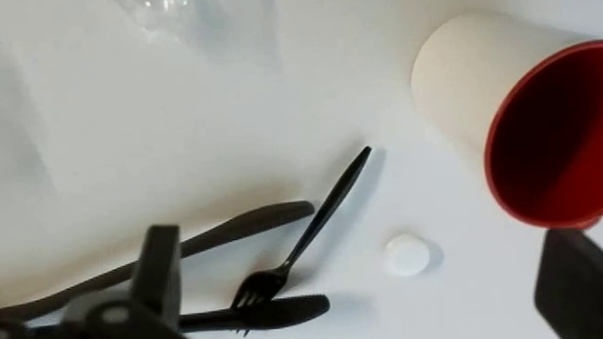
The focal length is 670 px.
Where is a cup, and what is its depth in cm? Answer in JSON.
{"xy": [548, 104], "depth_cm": 35.9}
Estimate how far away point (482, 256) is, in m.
0.45
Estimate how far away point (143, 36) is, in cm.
35.5
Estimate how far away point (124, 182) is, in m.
0.39
